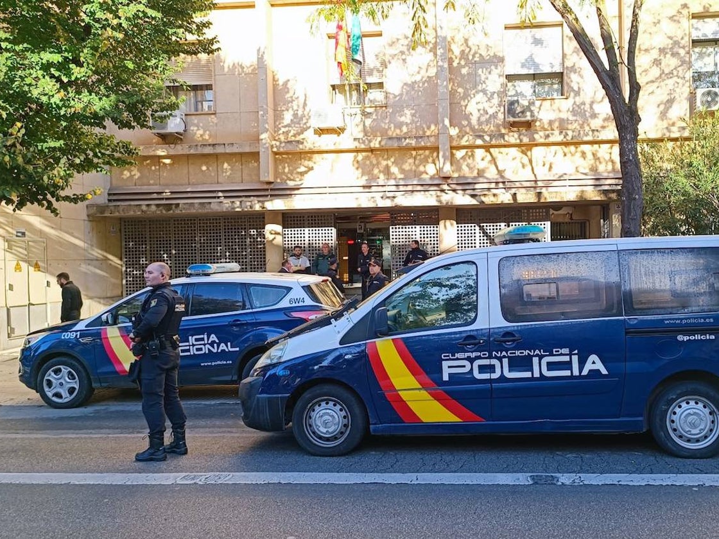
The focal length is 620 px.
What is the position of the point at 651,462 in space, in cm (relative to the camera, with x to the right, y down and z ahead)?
(254, 168, 539)

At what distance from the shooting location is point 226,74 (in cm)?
1561

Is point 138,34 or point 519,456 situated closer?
point 519,456

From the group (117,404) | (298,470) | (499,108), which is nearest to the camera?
(298,470)

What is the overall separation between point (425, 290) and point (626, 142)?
562 centimetres

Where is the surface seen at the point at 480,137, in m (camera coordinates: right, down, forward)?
(2.89, -3.15, 14.75)

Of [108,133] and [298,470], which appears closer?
[298,470]

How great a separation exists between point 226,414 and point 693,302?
5.39m

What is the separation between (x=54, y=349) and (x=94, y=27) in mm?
4488

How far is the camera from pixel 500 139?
14.7m

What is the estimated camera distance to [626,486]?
15.8 ft

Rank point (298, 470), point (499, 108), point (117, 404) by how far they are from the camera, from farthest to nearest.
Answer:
point (499, 108) > point (117, 404) > point (298, 470)

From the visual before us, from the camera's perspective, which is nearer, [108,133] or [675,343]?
[675,343]

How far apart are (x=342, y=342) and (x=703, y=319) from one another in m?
3.19

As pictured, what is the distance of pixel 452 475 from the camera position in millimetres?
5141

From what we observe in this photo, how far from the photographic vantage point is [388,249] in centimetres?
1645

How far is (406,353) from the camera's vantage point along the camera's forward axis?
559 centimetres

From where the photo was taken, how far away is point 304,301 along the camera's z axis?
334 inches

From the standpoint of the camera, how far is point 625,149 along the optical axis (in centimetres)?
957

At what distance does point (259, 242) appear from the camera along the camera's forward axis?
1643 centimetres

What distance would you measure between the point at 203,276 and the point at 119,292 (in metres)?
9.17

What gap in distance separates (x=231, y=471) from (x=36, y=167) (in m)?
5.58

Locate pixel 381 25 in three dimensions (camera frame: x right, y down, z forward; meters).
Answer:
(0.54, -5.90, 14.98)
